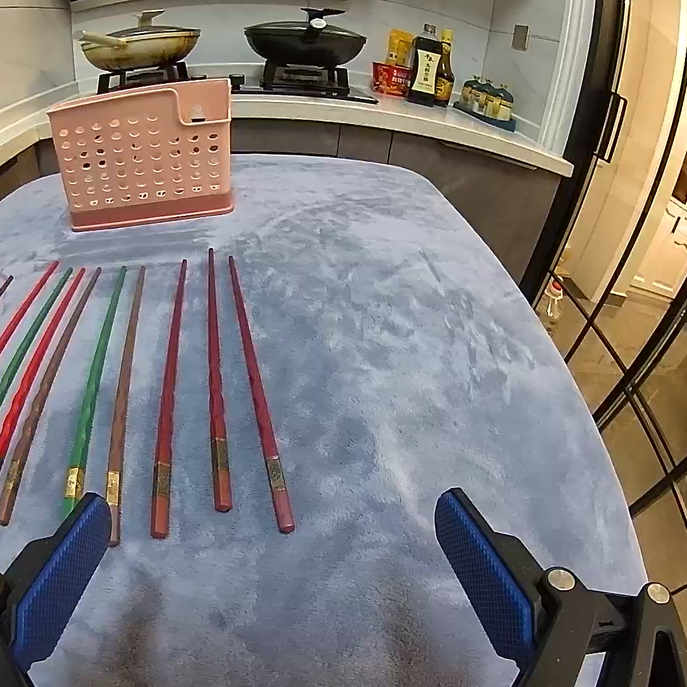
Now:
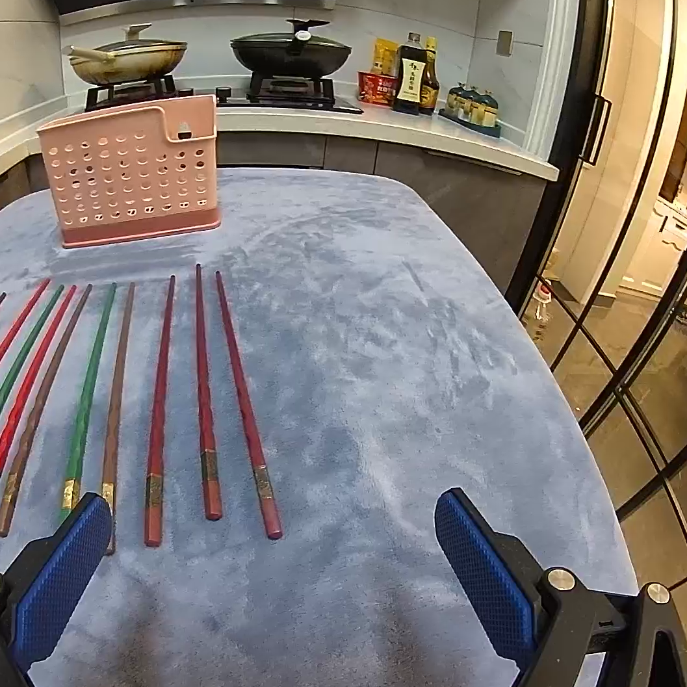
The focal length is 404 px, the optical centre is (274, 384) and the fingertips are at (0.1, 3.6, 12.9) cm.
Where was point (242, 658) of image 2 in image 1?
[249, 656]
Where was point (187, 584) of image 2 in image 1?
[193, 578]
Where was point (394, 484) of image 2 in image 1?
[410, 477]
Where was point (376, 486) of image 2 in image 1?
[392, 479]
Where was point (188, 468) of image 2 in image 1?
[197, 457]
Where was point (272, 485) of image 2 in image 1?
[285, 476]
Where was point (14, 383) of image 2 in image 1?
[19, 367]
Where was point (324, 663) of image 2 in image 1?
[335, 663]
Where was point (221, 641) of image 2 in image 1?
[228, 638]
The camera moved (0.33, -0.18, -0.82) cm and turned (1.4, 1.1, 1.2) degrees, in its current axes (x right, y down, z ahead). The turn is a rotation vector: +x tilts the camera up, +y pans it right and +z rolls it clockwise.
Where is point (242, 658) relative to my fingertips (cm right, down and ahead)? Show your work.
Same point in image 1: (249, 656)
Lens distortion: too large to triangulate
Depth by eye ≈ 14.7 cm
Right of the camera ≈ -1.4 cm
Down from the camera ≈ 12.0 cm
From the fingertips = (right, down, depth) - fingertips = (-1.4, 12.0, 14.7) - (0.1, 3.6, 12.9) = (-1.5, 8.4, 1.8) cm
If I closed now, would that point be between the fingertips? no
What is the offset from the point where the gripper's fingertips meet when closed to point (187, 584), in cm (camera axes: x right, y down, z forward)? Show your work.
Same point in image 1: (193, 578)
Lens distortion: too large to triangulate
Depth by eye ≈ 17.1 cm
Right of the camera ≈ -4.1 cm
Down from the camera ≈ 9.4 cm
From the fingertips = (right, down, depth) - fingertips = (-4.1, 9.4, 17.1) - (0.1, 3.6, 12.9) = (-4.2, 5.8, 4.2) cm
If I closed now, would that point be between the fingertips? no
